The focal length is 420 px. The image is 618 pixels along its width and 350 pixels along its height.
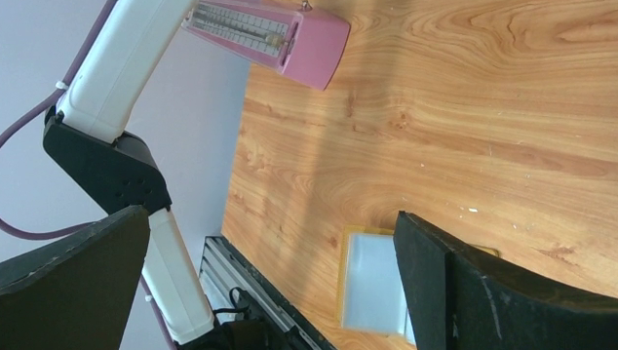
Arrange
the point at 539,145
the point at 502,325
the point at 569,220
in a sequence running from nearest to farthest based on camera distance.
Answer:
1. the point at 502,325
2. the point at 569,220
3. the point at 539,145

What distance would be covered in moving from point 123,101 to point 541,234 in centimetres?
36.2

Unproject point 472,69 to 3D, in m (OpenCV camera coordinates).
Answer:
(0.144, -0.093, 0.376)

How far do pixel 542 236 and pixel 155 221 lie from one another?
35.2 cm

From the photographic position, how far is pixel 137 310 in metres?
0.837

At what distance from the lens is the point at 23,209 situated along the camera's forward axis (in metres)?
0.686

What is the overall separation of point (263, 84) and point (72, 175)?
1.343ft

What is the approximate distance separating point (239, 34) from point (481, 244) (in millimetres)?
346

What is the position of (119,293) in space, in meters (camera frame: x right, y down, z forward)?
(-0.056, 0.035, 0.120)

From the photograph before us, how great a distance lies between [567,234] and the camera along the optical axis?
301 mm

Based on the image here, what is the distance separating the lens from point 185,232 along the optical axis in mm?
857

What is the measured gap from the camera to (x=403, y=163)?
43.6 centimetres

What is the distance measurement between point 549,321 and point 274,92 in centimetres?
64.6

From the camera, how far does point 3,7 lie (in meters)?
0.602

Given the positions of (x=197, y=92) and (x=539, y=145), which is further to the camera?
(x=197, y=92)

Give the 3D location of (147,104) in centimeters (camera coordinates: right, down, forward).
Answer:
(-29.4, -12.8, 74.3)

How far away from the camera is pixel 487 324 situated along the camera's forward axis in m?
0.082

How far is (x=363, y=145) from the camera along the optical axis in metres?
0.489

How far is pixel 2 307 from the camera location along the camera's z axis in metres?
0.070

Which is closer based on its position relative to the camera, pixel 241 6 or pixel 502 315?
pixel 502 315

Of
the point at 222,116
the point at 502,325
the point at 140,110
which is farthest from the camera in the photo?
the point at 222,116

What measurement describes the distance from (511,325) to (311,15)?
0.487 m

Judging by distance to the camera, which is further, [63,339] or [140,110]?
[140,110]
